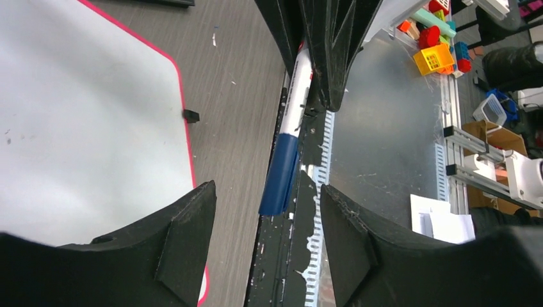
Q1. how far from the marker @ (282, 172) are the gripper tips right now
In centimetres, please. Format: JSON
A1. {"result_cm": 1.8}

